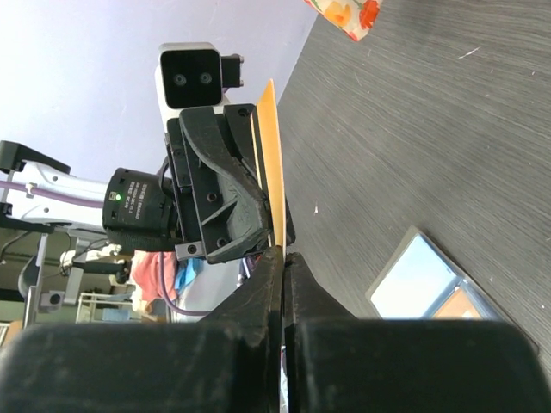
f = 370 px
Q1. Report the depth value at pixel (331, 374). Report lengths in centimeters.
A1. Looks like 3.1 centimeters.

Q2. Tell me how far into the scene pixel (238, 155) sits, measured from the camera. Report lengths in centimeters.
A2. Pixel (238, 155) sits about 23.0 centimeters away.

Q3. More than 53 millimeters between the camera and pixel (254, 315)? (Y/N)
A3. Y

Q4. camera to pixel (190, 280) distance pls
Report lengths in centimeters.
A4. About 107.9 centimeters.

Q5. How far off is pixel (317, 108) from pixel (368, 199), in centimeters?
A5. 24.1 centimeters or so.

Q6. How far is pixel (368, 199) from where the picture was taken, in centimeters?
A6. Looks like 47.4 centimeters.

